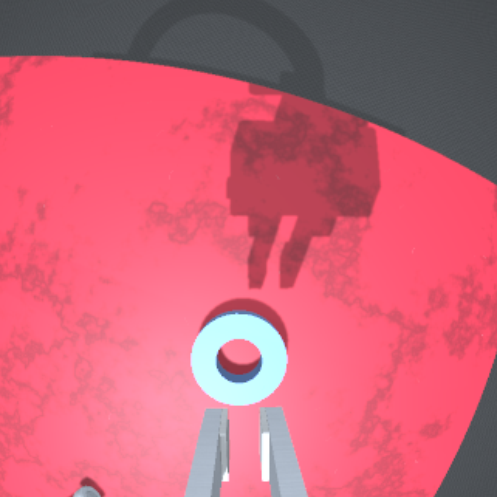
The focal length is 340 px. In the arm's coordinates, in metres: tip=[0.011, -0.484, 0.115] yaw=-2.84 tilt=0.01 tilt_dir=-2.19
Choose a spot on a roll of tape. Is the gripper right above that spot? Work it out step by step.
Roll of tape: pixel (228, 381)
Where the gripper would land: (241, 353)
Gap right in the image ≈ -0.010 m
Gap up in the image ≈ -0.015 m
Image right, in the arm's axes = (cos(yaw), sin(yaw)) = (cos(-2.84), sin(-2.84)) = (-0.955, -0.297)
Image up, in the arm's axes = (-sin(yaw), cos(yaw)) = (0.297, -0.955)
Move = gap right · image right + gap up · image up = -0.010 · (-0.955, -0.297) + (-0.015) · (0.297, -0.955) = (0.005, 0.017) m
New position = tip + move = (0.011, -0.484) + (0.005, 0.017) = (0.016, -0.467) m
Distance to move = √(0.005² + 0.017²) = 0.018 m
Lined up (within 0.02 m)? 0.018 < 0.02, so yes
